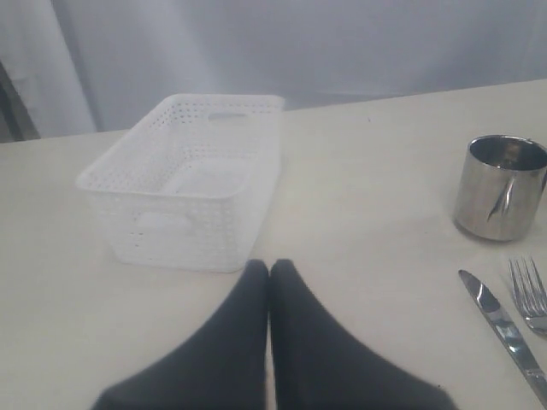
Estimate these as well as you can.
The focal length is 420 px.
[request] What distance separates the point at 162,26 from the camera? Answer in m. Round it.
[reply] 0.71 metres
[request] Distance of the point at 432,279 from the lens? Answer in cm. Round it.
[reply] 36 centimetres
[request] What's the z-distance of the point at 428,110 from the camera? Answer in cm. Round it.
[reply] 65 centimetres
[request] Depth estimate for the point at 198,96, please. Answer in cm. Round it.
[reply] 53 centimetres
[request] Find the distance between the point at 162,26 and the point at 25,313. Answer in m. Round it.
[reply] 0.51 metres
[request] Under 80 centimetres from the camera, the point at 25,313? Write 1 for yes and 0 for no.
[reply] 1
